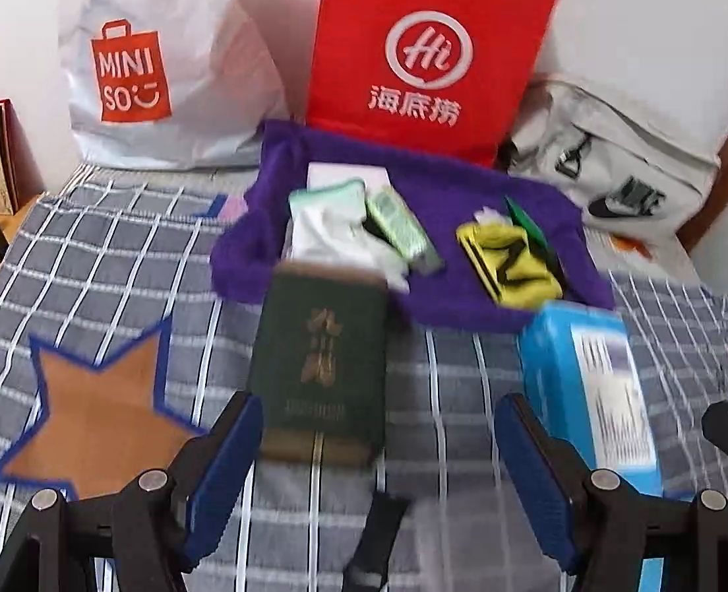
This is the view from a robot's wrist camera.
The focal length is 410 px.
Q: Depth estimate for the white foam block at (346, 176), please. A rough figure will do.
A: 38 centimeters.
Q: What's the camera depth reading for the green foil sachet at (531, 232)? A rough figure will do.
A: 36 centimeters.
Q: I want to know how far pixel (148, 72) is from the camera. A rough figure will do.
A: 27 centimeters.
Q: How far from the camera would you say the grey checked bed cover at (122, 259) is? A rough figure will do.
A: 31 centimeters.
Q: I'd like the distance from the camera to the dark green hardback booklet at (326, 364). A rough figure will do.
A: 22 centimeters.
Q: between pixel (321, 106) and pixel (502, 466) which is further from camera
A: Pixel (321, 106).
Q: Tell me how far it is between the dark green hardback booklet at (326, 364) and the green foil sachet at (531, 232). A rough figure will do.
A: 25 centimeters.
